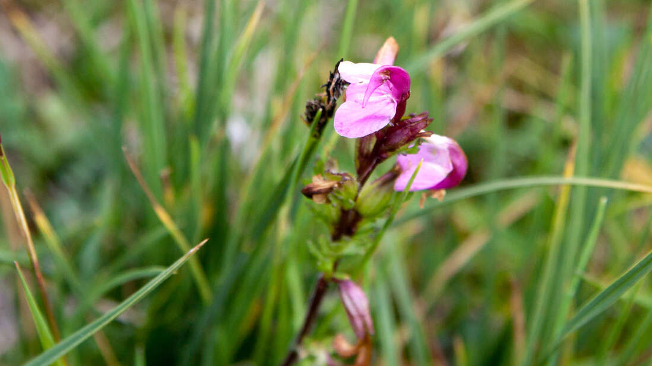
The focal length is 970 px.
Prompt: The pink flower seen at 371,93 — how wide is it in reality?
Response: 1.1 cm.

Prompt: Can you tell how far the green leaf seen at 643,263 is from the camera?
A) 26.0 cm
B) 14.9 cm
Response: B

